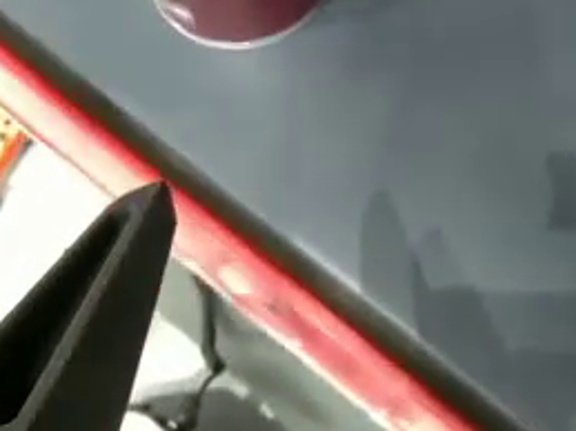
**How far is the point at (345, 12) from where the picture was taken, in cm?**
26.4 cm

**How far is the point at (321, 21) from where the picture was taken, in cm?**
26.5 cm

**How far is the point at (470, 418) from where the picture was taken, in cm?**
22.1 cm

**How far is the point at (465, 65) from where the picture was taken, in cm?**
24.9 cm

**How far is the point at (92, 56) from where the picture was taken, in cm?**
27.9 cm

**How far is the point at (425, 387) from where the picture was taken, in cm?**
22.7 cm

